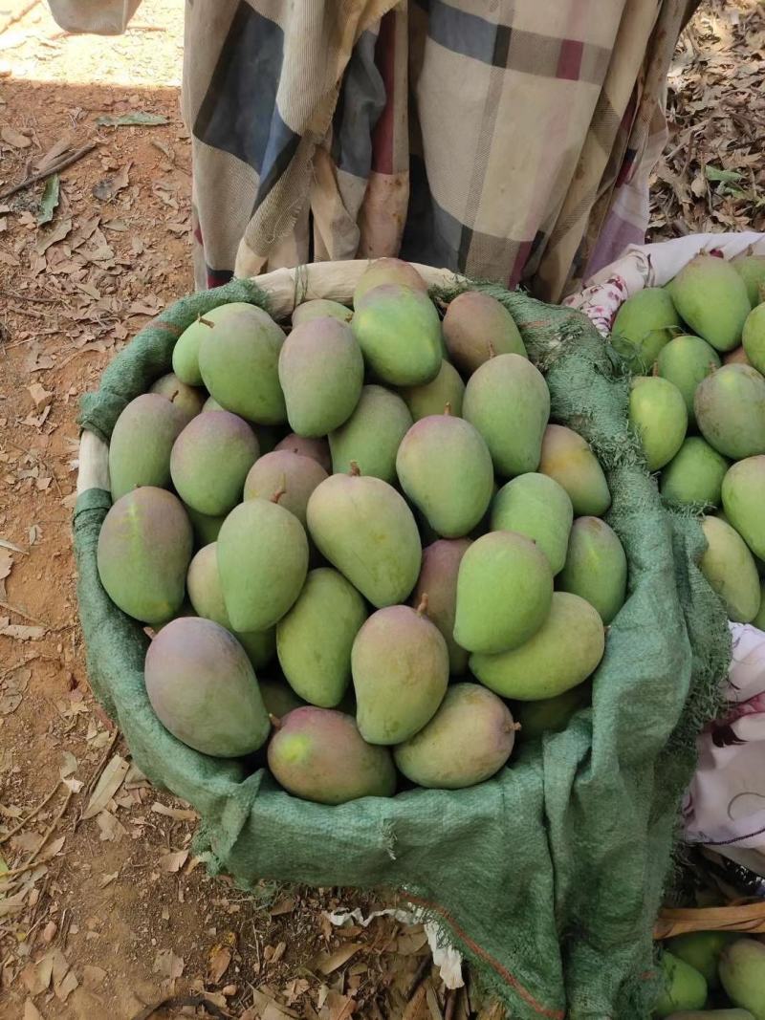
From the lens, the pile of mango @ [360, 541] is about 97 centimeters away.
Straight-line distance, the spot at [341, 593] to the pile of mango @ [360, 541]: 6 centimeters.
The Euclidean distance from the spot at [613, 587] to the mango @ [398, 673] measures 23 centimeters.
In camera coordinates, the mango @ [398, 673] has a depth of 92 centimeters.
The estimated depth of the spot at [633, 575] from the camera is 106 centimeters.
The camera sees the spot at [567, 768] at a depth of 94 centimeters.
Looking through the camera, the spot at [341, 593] is about 100 centimeters away.
The distance from the camera to the spot at [613, 587] is 104 centimeters.
